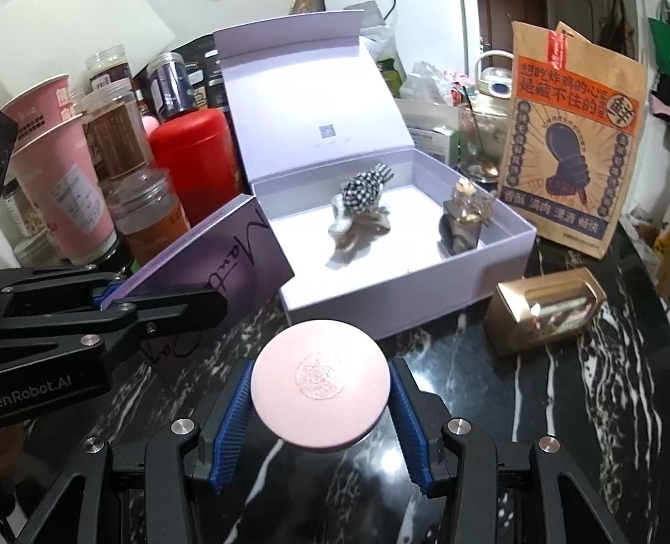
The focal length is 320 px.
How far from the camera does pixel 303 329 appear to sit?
119 mm

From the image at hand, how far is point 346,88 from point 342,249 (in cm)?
24.8

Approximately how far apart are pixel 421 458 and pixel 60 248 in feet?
1.08

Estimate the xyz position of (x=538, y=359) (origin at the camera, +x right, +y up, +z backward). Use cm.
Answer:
(16.2, -6.7, -20.7)

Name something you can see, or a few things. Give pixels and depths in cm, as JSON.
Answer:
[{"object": "black marble bench", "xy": [560, 419], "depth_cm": 16.6}, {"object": "round pink case", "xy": [320, 388], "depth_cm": 10.3}, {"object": "gold carton", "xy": [547, 310], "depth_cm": 19.1}]

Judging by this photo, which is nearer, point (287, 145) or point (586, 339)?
point (586, 339)

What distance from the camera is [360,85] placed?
1.294 ft

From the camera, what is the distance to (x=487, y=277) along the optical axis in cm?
24.6

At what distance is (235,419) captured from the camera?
86 mm

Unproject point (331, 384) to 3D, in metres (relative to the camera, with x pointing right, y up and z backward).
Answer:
(-0.001, -0.038, -0.103)

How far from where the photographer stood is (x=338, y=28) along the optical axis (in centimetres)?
38.5

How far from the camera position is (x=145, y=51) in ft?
1.18

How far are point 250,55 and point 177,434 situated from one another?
485 millimetres

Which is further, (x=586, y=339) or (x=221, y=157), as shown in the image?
(x=221, y=157)

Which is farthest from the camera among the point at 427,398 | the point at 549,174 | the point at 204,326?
the point at 549,174

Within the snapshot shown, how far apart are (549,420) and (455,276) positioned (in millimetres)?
132

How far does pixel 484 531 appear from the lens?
0.04m

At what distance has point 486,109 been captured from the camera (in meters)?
0.43
